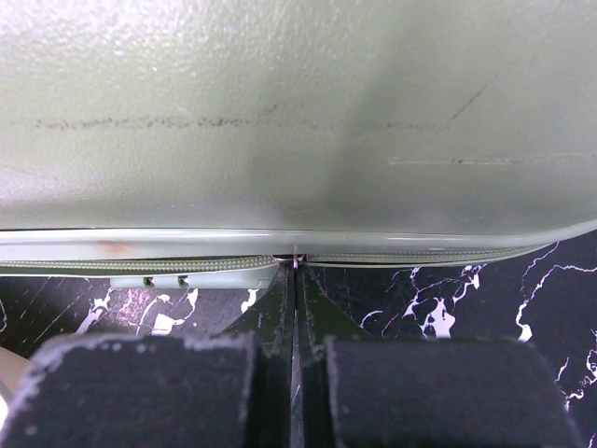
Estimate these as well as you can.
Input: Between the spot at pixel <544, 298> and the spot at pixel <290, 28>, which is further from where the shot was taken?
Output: the spot at pixel <544, 298>
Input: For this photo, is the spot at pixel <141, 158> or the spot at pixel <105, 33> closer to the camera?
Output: the spot at pixel <105, 33>
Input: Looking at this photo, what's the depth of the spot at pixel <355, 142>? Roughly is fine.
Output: 10 centimetres
